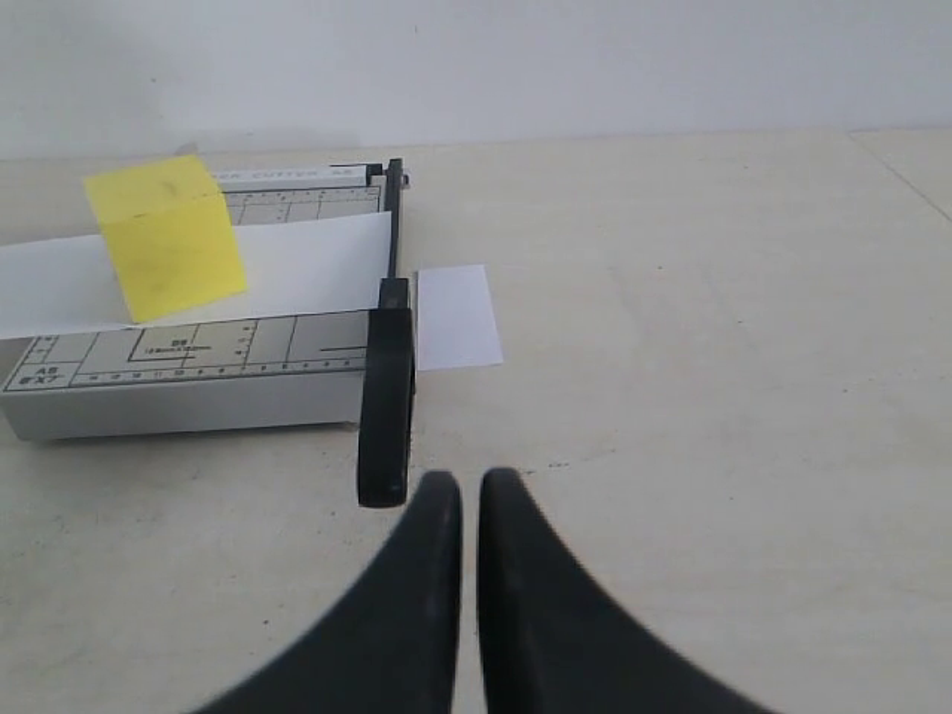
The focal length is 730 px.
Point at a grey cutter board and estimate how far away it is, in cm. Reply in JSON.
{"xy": [180, 380], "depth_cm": 34.9}
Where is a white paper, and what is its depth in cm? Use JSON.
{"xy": [299, 268], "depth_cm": 42.5}
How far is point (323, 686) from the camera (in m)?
0.062
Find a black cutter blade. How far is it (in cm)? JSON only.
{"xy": [390, 365], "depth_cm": 29.8}
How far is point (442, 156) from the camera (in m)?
0.640
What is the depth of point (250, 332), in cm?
37.7
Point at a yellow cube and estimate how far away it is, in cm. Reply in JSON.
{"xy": [165, 237], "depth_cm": 36.7}
